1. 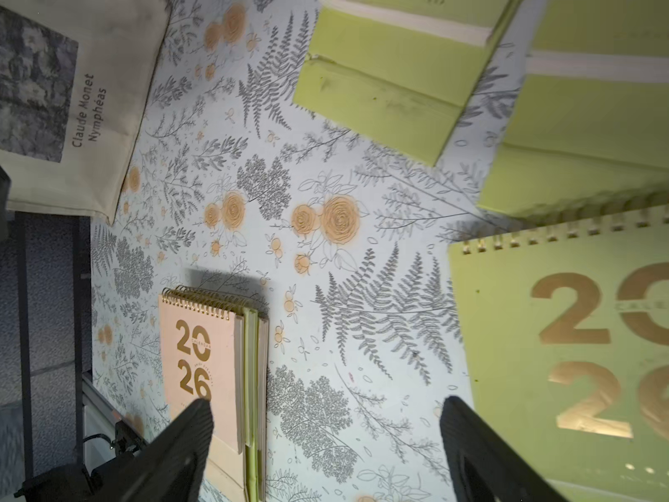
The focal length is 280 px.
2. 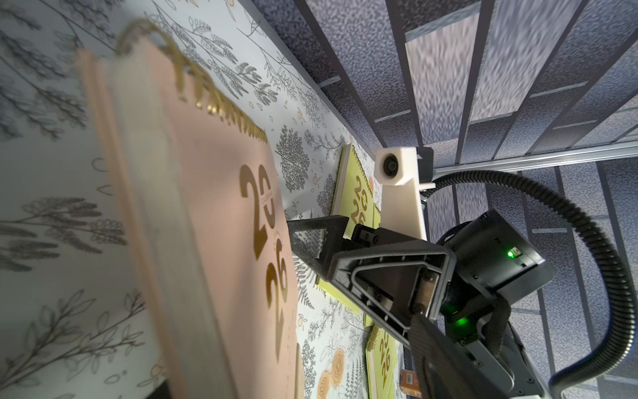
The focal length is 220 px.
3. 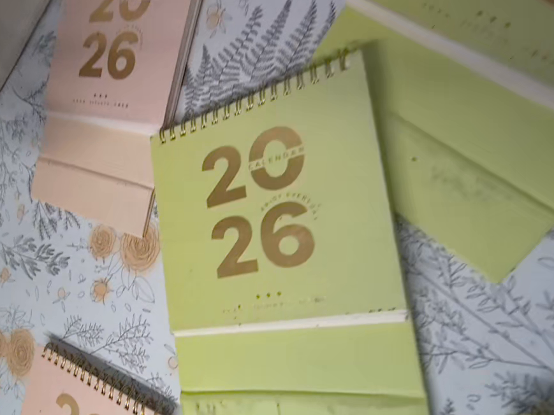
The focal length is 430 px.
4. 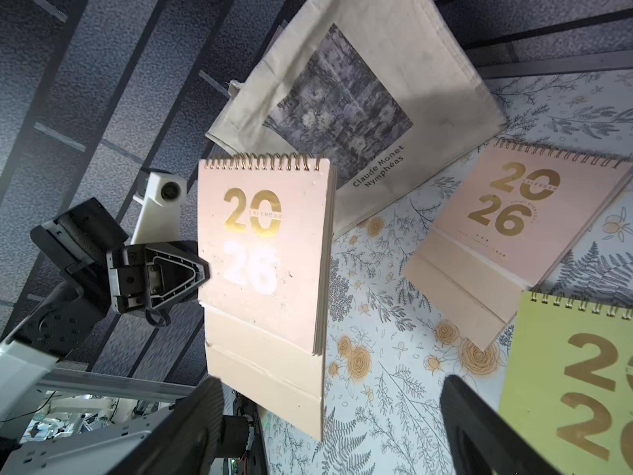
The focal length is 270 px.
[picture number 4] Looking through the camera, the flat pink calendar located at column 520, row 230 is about 28.4 cm away.
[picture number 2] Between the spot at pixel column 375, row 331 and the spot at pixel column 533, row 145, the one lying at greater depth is the spot at pixel column 533, row 145.
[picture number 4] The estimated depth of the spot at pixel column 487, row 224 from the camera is 31.6 cm.
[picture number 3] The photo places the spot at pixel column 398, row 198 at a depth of 26.1 cm.
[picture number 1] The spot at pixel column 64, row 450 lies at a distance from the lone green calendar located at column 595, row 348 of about 98.1 cm.
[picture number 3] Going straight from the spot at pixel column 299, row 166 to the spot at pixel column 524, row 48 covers 11.3 cm.
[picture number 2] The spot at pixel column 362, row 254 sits 13.3 cm from the camera.
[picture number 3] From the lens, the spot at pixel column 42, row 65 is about 39.9 cm away.
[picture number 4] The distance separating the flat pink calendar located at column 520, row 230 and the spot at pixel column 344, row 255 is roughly 29.5 cm.
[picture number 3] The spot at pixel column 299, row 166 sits 27.1 cm from the camera.
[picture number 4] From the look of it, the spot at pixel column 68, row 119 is 49.0 cm from the camera.
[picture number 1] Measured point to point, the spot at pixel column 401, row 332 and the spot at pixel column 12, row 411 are 82.1 cm apart.
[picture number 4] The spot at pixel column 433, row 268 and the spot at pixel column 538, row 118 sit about 22.0 cm from each other.
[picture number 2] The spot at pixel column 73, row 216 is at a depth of 8.8 cm.
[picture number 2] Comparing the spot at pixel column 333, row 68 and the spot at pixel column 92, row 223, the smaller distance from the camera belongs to the spot at pixel column 92, row 223.
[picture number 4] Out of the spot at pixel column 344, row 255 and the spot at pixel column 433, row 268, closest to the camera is the spot at pixel column 433, row 268.
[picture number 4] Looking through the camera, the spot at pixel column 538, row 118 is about 32.7 cm away.
